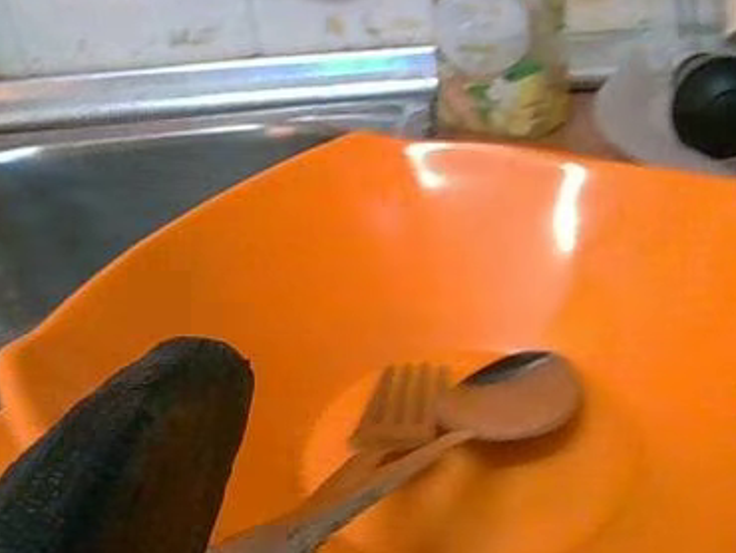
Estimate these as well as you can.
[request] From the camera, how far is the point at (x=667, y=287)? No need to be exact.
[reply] ~23 centimeters.
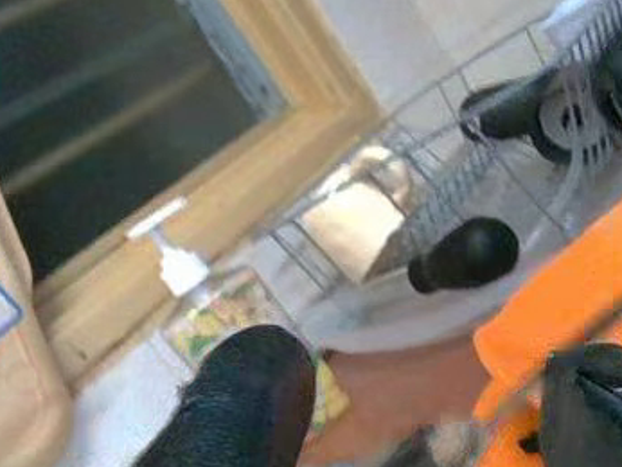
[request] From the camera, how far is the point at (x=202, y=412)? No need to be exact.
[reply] ~8 centimeters.
